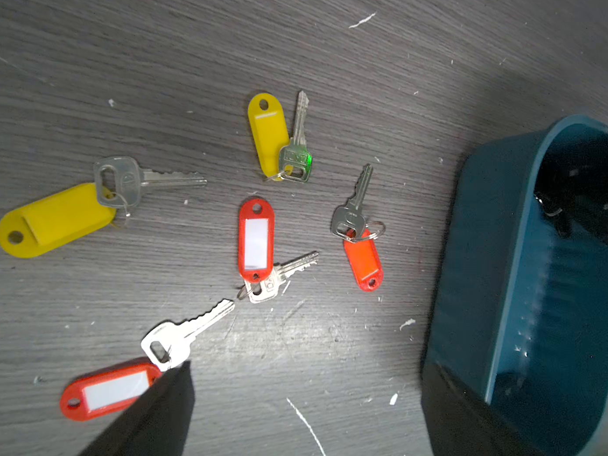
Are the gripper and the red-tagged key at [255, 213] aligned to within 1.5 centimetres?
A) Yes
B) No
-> B) No
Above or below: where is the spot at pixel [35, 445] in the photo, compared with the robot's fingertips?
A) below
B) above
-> A) below
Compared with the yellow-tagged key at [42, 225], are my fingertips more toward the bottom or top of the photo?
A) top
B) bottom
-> B) bottom
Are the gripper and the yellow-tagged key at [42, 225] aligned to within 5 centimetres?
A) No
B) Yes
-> A) No
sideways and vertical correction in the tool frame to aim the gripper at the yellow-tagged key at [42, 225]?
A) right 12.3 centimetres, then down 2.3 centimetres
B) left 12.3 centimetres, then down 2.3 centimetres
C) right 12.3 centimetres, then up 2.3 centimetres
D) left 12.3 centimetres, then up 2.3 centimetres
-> D) left 12.3 centimetres, then up 2.3 centimetres
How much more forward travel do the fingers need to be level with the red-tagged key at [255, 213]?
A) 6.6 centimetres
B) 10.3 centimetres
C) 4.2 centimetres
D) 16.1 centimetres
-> B) 10.3 centimetres
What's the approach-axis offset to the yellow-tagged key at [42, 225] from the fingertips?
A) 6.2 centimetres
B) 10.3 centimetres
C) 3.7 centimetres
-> A) 6.2 centimetres
